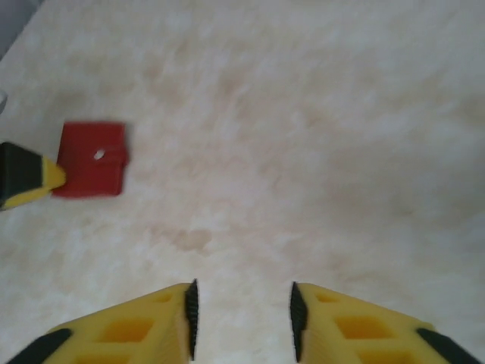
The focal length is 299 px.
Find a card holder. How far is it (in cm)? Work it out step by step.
Pixel: (91, 159)
Opposite edges: (57, 159), (127, 159)
Size in pixels = 127 − 57 = 70 px
Actual size ≈ 8.8 cm
Distance = focal length × actual size ÷ size in pixels = 299 × 8.8 ÷ 70 = 37.6 cm
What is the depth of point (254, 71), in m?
0.403
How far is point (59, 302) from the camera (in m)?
0.335
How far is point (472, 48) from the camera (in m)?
0.339
